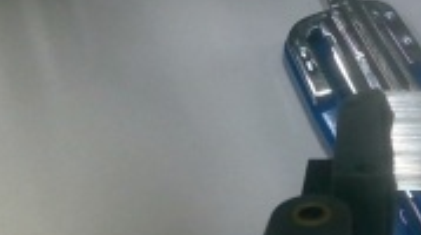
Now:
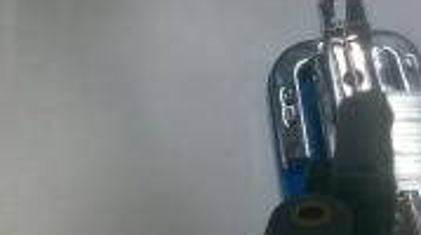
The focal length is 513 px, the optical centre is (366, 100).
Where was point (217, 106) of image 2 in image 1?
[243, 82]
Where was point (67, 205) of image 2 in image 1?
[138, 175]
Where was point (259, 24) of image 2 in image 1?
[261, 18]
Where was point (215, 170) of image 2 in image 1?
[254, 126]
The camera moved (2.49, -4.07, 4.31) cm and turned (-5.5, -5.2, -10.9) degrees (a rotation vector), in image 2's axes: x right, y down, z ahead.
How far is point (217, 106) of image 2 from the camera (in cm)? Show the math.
Same point in image 1: (243, 82)
Lens distortion: small
Without the rotation = (243, 82) rotated by (5.5, 5.2, 10.9) degrees = (300, 15)
Shift in y = 15 − 106 = -91 px
Pixels from centre = 15 − 100 = -85 px
Depth = (focal length × move down − pixels from centre × move ahead) ÷ shift = (513 × (-4.07) − (-85) × 4.31) ÷ (-91) = (-2087.91 − (-366.35)) ÷ (-91) = -1721.56 ÷ (-91) = 18.9 cm
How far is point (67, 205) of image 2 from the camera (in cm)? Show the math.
Same point in image 1: (138, 175)
Lens distortion: small
Without the rotation = (138, 175) rotated by (5.5, 5.2, 10.9) degrees = (188, 86)
Shift in x = 188 − 67 = 121 px
Pixels from centre = 188 − 366 = -178 px
Depth = (focal length × move right − pixels from centre × move ahead) ÷ shift = (513 × 2.49 − (-178) × 4.31) ÷ 121 = (1277.37 − (-767.18)) ÷ 121 = 2044.55 ÷ 121 = 16.9 cm
